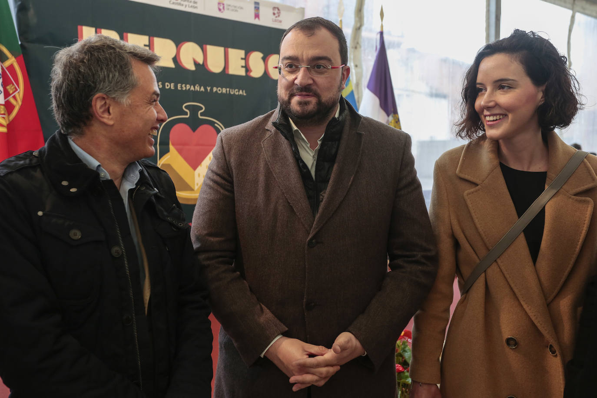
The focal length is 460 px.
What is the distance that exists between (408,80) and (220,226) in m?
3.66

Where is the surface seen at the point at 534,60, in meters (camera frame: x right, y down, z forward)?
(0.80, -0.47, 1.55)

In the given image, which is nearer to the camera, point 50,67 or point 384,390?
point 384,390

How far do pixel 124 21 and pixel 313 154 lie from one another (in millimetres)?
1786

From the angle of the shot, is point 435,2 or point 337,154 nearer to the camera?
point 337,154

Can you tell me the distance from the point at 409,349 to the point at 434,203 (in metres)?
1.10

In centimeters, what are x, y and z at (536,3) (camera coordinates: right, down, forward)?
(298, -244, 570)

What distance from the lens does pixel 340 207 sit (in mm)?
1535

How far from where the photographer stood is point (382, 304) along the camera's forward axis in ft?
4.94

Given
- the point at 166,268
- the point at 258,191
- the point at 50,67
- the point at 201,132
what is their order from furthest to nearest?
the point at 201,132 → the point at 50,67 → the point at 258,191 → the point at 166,268

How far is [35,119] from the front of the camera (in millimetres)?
2494

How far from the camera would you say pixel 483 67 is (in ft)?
5.29

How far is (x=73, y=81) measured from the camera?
124 cm

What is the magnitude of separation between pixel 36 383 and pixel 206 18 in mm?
2533

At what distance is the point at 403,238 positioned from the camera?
5.20 feet

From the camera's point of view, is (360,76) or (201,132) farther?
(360,76)

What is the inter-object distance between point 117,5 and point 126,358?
7.38 feet

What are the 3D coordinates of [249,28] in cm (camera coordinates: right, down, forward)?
(-34, -119, 318)

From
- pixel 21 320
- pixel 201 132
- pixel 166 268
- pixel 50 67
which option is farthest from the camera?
pixel 201 132

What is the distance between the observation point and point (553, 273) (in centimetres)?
149

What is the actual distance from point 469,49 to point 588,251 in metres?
4.28

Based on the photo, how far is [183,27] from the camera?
294cm

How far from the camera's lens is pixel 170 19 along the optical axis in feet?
9.48
